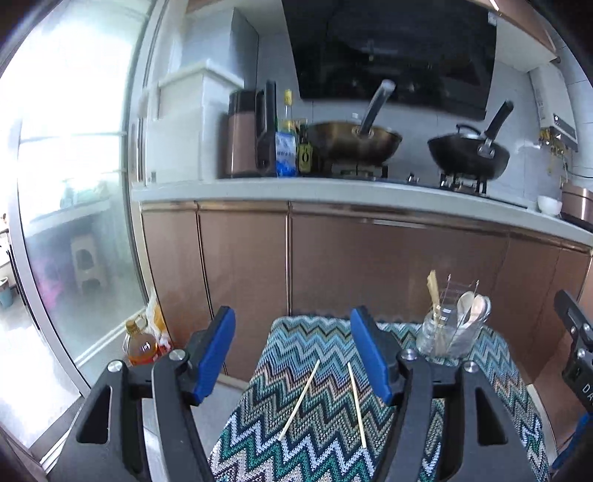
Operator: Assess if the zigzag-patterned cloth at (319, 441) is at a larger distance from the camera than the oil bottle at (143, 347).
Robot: no
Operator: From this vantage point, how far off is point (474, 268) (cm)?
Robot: 42.9
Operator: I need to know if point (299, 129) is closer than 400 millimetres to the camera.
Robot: no
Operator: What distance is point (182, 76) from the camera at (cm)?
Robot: 46.4
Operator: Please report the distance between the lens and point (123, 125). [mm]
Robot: 643
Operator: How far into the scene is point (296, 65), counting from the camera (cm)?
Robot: 72.0
